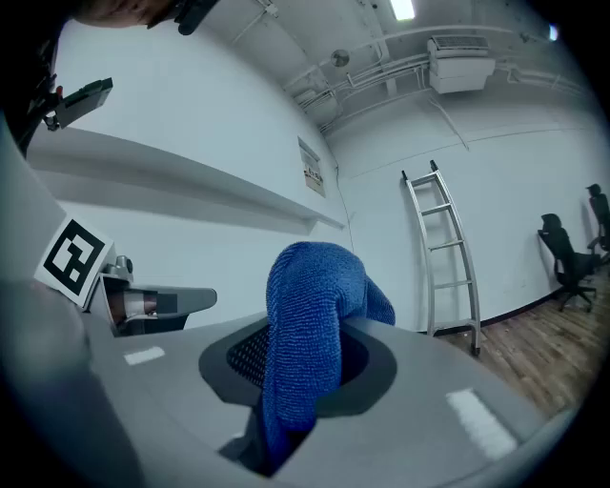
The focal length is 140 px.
Prompt: Camera-to-spot at pixel [195, 255] range (cm)?
Response: 51 centimetres.

Prompt: Does the spot at pixel [354, 199] lie beyond 350 centimetres of the camera?
Response: No.

Prompt: Under 10 centimetres from the camera, the spot at pixel [207, 301]?
Response: No.

Prompt: Who's closer to the camera, the spot at pixel [380, 274] or the spot at pixel [300, 135]?
Response: The spot at pixel [300, 135].

